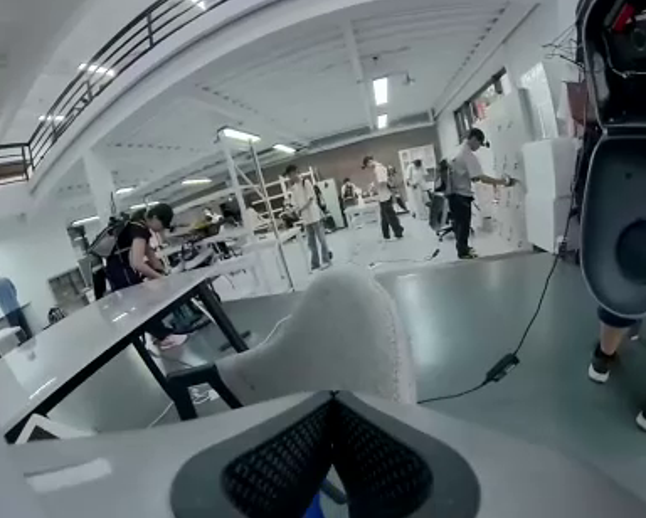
Question: What distance is there between the surface at [520, 248] and the surface at [507, 409], in m?
Answer: 2.39

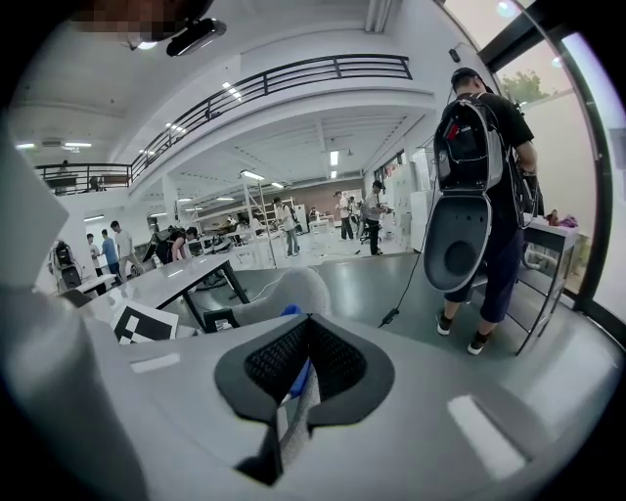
Question: What distance is there between the surface at [237, 164] and the surface at [361, 170], in m?
Answer: 4.21

